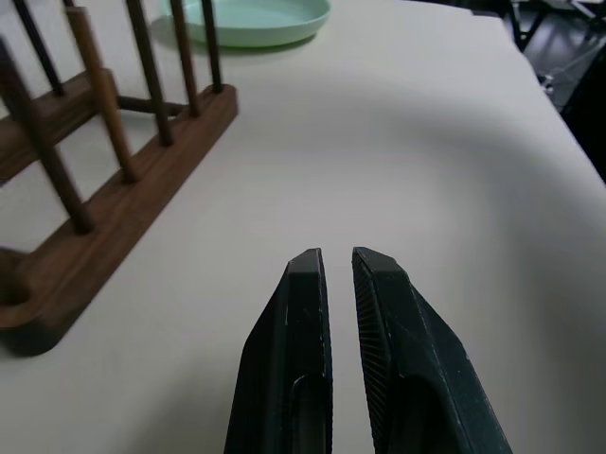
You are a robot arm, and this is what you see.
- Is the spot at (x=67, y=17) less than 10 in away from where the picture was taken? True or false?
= True
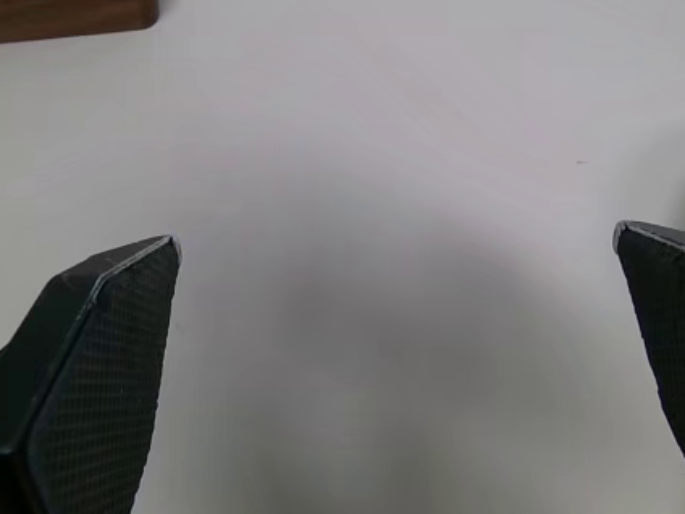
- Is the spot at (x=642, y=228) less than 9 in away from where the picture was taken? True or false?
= True
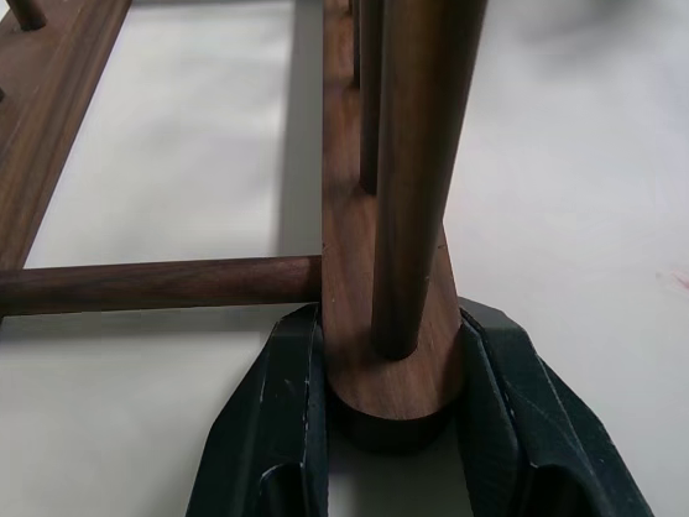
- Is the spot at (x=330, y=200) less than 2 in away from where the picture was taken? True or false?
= False
